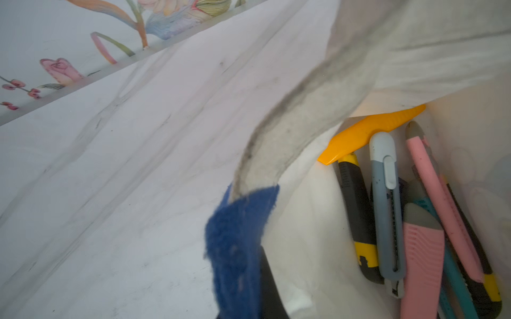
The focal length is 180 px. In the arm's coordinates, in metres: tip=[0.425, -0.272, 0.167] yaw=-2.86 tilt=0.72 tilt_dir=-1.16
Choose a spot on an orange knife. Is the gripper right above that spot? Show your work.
Orange knife: pixel (370, 129)
Spot straight below the gripper: (266, 223)
Offset right in the picture ≈ 0.120 m
Offset up in the picture ≈ 0.099 m
Picture right, in the arm's axes = (cos(yaw), sin(yaw)) = (cos(-2.86), sin(-2.86)) = (-0.961, -0.278)
Picture up, in the arm's axes = (-sin(yaw), cos(yaw)) = (0.278, -0.961)
Move = offset right * picture right + offset up * picture up = 0.120 * (-0.961, -0.278) + 0.099 * (0.278, -0.961) = (-0.088, -0.128) m
Goal = tip + move = (0.425, -0.272) + (-0.088, -0.128) = (0.337, -0.400) m
Distance to move = sqrt((-0.088)^2 + (-0.128)^2) = 0.155 m
Lined up (within 0.02 m)? 0.155 >= 0.02, so no
